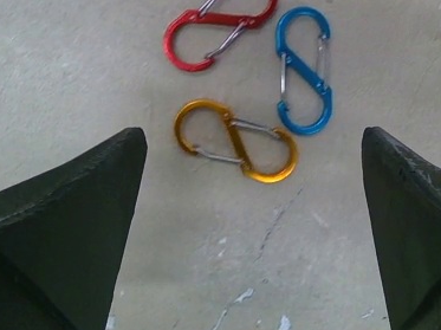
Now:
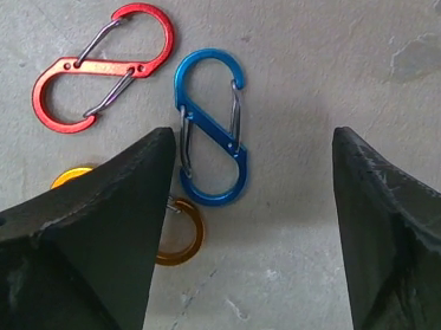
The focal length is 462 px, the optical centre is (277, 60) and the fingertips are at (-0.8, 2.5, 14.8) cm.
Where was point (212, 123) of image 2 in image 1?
[304, 67]
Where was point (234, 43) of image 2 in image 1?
[321, 3]
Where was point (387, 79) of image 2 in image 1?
[437, 37]
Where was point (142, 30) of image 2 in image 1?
out of view
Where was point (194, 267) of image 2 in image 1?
[285, 186]
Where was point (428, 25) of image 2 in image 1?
out of view
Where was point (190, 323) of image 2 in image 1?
[281, 232]
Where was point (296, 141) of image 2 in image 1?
[367, 84]
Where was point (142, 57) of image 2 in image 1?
[249, 12]
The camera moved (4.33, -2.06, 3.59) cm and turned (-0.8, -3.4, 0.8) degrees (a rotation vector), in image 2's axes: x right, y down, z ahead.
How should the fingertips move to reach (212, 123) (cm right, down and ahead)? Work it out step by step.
Match in image 1: (304, 67)
Lens distortion: small
Without the rotation = (304, 67) rotated by (0.8, 3.4, -0.8) degrees = (332, 60)
Parallax in x = 332 - 212 = 120 px
Pixels from centre = 332 - 277 = 55 px
Depth = (focal length * move right - pixels from centre * move ahead) / parallax = (462 * 4.33 - 55 * 3.59) / 120 = (2000.46 - 197.45) / 120 = 1803.01 / 120 = 15.0 cm
Right of the camera = (x - centre x) * depth / focal length = (212 - 277) * 15.0 / 462 = -2.1 cm
Down from the camera = (y - centre y) * depth / focal length = (123 - 60) * 15.0 / 462 = 2.0 cm
From the fingertips = (right, down, depth) - fingertips = (-2.1, 2.0, 15.0) - (-0.8, 2.5, 14.8) = (-1.3, -0.5, 0.2) cm
Would the fingertips close on that exact spot? yes
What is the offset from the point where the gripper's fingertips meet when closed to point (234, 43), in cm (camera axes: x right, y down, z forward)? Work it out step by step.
Match in image 1: (321, 3)
Lens distortion: small
Without the rotation = (321, 3) rotated by (0.8, 3.4, -0.8) degrees = (348, -5)
Parallax in x = 348 - 234 = 114 px
Pixels from centre = 348 - 277 = 71 px
Depth = (focal length * move right - pixels from centre * move ahead) / parallax = (462 * 4.33 - 71 * 3.59) / 114 = (2000.46 - 254.89) / 114 = 1745.57 / 114 = 15.3 cm
Right of the camera = (x - centre x) * depth / focal length = (234 - 277) * 15.3 / 462 = -1.4 cm
Down from the camera = (y - centre y) * depth / focal length = (43 - 60) * 15.3 / 462 = -0.6 cm
From the fingertips = (right, down, depth) - fingertips = (-1.4, -0.6, 15.3) - (-0.8, 2.5, 14.8) = (-0.6, -3.1, 0.5) cm
Would the fingertips close on that exact spot? no
